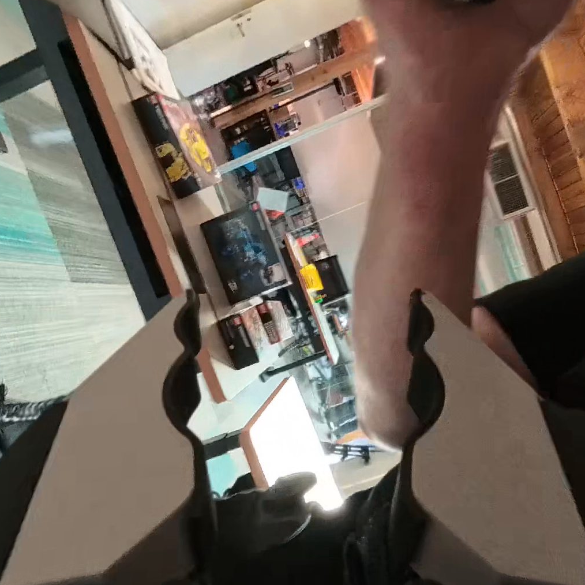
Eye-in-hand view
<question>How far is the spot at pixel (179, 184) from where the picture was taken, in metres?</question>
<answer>1.322 m</answer>
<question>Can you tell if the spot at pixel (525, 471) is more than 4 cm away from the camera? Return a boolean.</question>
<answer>true</answer>
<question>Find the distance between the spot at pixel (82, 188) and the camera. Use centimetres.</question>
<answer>232.1 cm</answer>
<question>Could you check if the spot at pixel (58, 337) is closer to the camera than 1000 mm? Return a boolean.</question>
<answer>false</answer>
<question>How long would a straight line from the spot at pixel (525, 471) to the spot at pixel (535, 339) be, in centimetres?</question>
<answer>33.1 cm</answer>
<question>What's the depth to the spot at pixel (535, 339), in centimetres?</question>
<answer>36.2 cm</answer>
